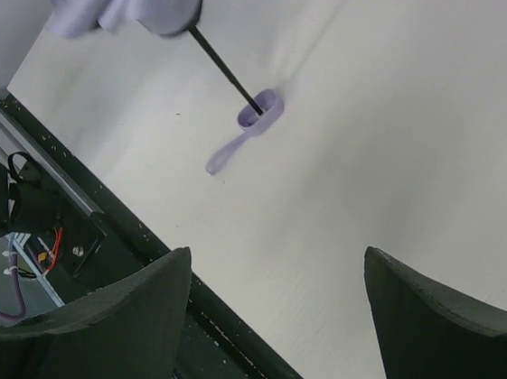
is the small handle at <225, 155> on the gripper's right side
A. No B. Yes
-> A
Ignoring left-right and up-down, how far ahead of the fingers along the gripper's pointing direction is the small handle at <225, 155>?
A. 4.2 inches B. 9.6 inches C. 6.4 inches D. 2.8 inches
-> B
